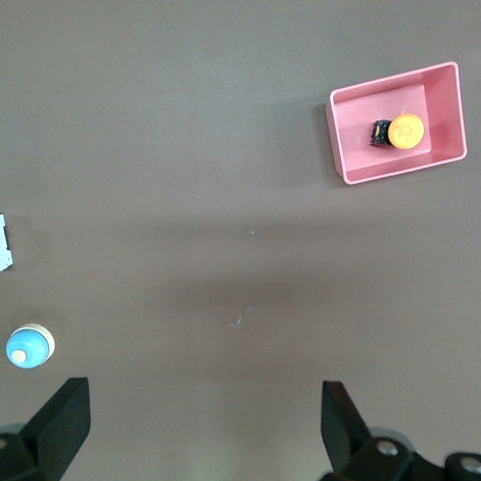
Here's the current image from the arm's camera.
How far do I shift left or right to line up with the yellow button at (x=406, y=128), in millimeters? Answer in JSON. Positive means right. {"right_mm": 204}
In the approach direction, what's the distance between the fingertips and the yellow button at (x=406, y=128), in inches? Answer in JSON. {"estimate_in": 11.5}
